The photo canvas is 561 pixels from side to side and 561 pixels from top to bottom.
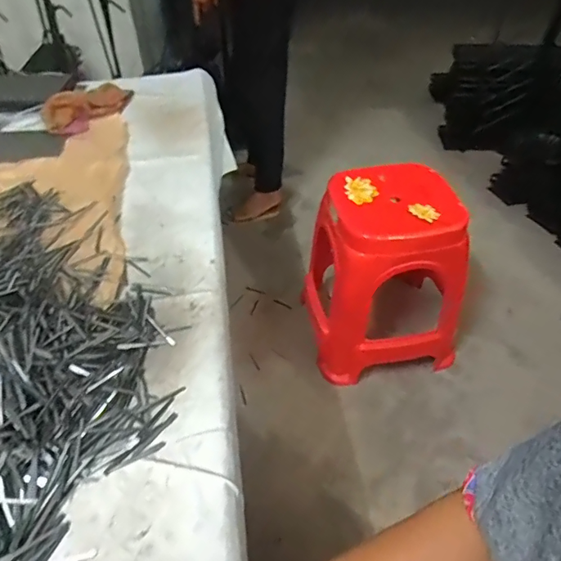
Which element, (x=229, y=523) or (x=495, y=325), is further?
(x=495, y=325)

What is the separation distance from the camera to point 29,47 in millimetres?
1594

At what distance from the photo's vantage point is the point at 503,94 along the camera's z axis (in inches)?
80.74

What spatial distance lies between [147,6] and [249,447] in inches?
65.12

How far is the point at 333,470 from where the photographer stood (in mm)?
1152

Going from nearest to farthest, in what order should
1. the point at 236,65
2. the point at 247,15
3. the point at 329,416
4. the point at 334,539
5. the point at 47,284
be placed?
the point at 47,284 → the point at 334,539 → the point at 329,416 → the point at 247,15 → the point at 236,65

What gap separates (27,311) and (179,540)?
38.5 cm

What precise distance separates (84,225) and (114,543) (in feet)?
1.829

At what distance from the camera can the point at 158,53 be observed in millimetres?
1985

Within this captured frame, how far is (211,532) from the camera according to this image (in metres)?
0.478

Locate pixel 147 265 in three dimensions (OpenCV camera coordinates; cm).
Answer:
(-22.0, -2.5, 78.0)

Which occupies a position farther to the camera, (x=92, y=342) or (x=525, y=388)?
(x=525, y=388)

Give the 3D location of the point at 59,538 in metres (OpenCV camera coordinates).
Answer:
(-0.226, 0.263, 0.480)

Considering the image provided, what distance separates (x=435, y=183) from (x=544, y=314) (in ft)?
2.179

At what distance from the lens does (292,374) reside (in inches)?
50.63

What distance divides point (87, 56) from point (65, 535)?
164.2cm

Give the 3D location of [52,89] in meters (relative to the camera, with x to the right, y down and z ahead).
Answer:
(-0.624, -0.523, 1.287)

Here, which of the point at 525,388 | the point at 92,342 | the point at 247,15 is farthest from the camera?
the point at 247,15

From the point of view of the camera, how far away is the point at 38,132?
44.99 inches

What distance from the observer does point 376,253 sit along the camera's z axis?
104.0 cm

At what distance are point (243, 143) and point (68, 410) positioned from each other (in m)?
1.594

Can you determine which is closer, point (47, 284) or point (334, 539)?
point (47, 284)

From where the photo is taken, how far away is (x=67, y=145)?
104.0 centimetres
